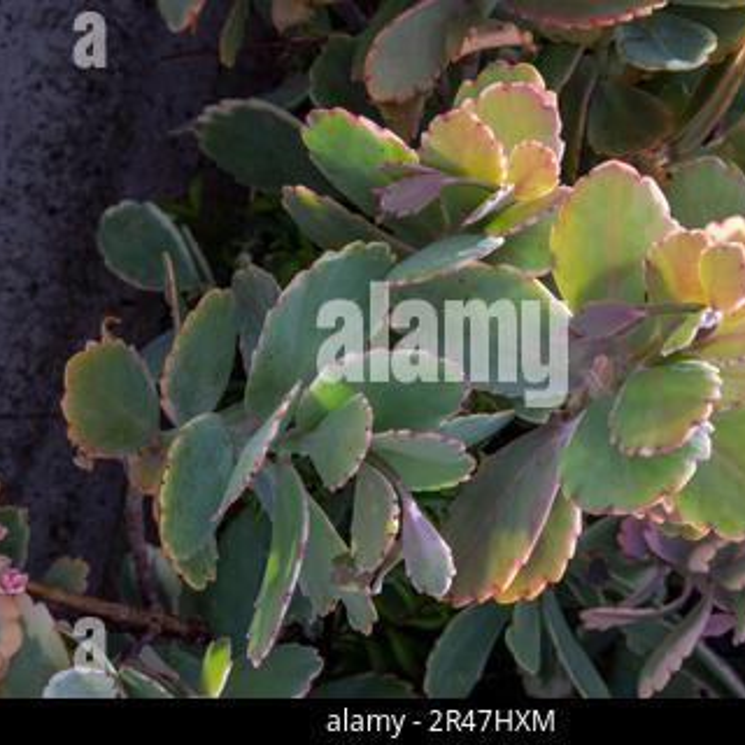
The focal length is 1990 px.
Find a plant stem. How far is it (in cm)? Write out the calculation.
Position in the image: (119, 613)
Opposite edges: (29, 590), (208, 636)
Apparent span = sqrt((208 - 29)^2 + (636 - 590)^2) = 185 px
True span ≈ 6.4 cm
Depth = focal length * true span / apparent span = 1990 * 6.4 / 185 = 68.8 cm
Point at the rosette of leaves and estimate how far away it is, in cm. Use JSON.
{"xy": [739, 601], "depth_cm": 68.7}
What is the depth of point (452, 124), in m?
0.546
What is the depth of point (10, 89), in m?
0.765
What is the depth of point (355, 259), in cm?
56.5
